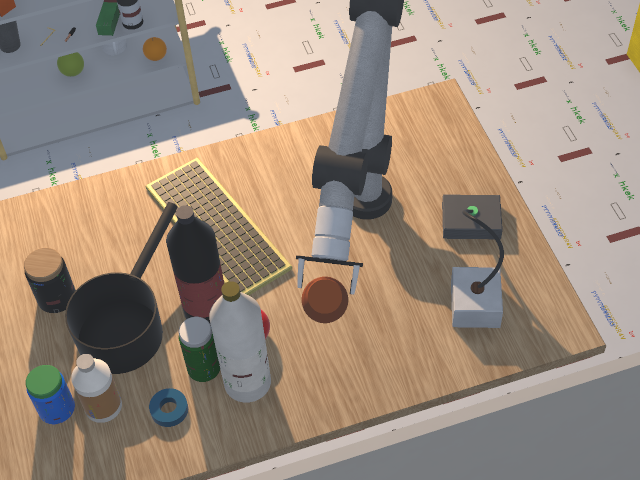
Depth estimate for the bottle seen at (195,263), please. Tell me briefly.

1.97 m from the camera.

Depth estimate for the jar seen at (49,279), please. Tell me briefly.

2.09 m from the camera.

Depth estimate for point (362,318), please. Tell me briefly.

2.14 m from the camera.

